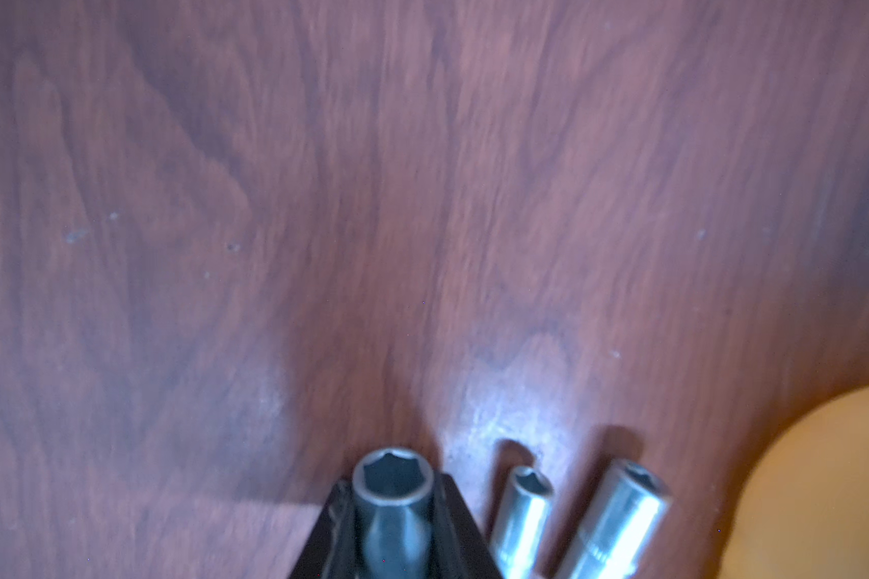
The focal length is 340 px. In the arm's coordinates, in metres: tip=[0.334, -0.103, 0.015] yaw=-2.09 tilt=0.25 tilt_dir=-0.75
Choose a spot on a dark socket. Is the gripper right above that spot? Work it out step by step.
Dark socket: at (393, 532)
Where the gripper would land: (398, 480)
Gap right in the image ≈ -0.003 m
Gap up in the image ≈ 0.003 m
Image right, in the arm's axes = (cos(yaw), sin(yaw)) = (cos(-2.09), sin(-2.09)) = (-0.496, -0.868)
Image up, in the arm's axes = (-sin(yaw), cos(yaw)) = (0.868, -0.496)
Move = gap right × image right + gap up × image up = -0.003 × (-0.496, -0.868) + 0.003 × (0.868, -0.496) = (0.004, 0.001) m
Target = tip + move = (0.334, -0.103) + (0.004, 0.001) = (0.338, -0.102) m
Length of the move = √(0.004² + 0.001²) = 0.004 m
Lined up (within 0.02 m)? 0.004 < 0.02, so yes
